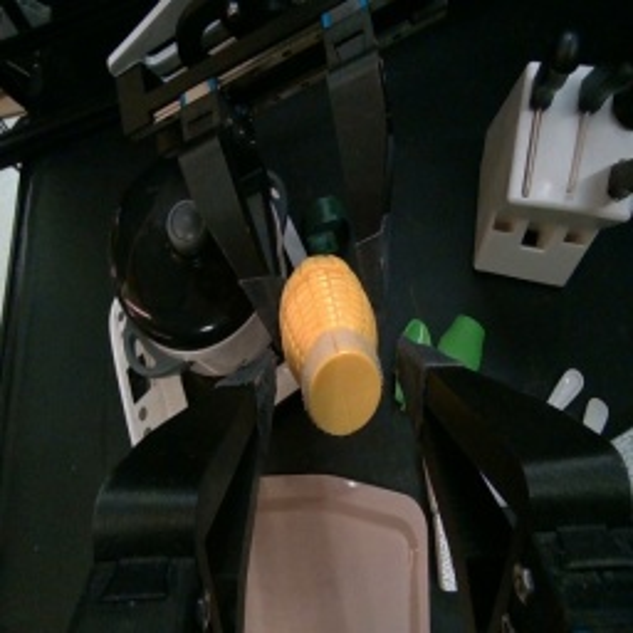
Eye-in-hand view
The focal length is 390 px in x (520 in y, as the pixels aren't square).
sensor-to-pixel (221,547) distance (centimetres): 10
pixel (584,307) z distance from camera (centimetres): 31
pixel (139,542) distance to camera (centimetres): 7
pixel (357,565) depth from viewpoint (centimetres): 26
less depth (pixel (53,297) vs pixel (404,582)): pixel (404,582)
